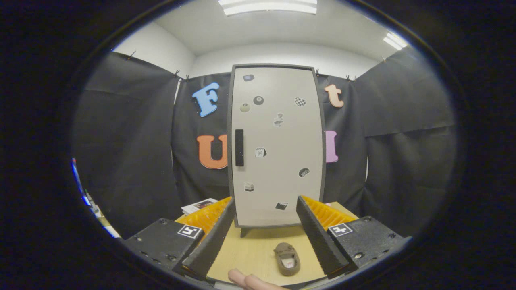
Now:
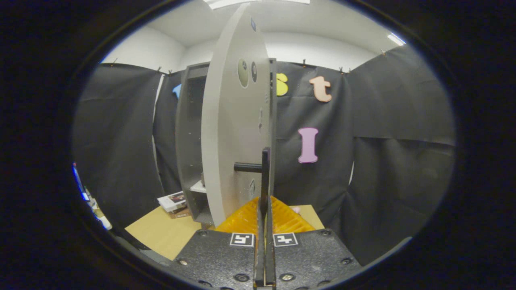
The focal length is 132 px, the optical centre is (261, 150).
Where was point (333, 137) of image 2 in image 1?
[348, 138]
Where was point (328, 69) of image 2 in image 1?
[338, 78]
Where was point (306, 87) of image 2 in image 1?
[321, 94]
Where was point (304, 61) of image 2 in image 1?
[317, 71]
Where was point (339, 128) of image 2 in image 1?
[352, 130]
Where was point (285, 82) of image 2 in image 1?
hidden
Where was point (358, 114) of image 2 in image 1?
[367, 117]
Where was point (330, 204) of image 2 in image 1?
[351, 200]
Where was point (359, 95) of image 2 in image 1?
[366, 100]
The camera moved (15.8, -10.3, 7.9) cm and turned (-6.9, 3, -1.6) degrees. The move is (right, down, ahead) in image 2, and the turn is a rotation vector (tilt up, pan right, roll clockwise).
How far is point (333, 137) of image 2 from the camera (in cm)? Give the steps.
Same point in image 1: (348, 138)
Lens distortion: too large to triangulate
Depth: about 92.1 cm
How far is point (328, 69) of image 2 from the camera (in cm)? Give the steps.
Same point in image 1: (338, 78)
Lens distortion: too large to triangulate
Depth: about 85.0 cm
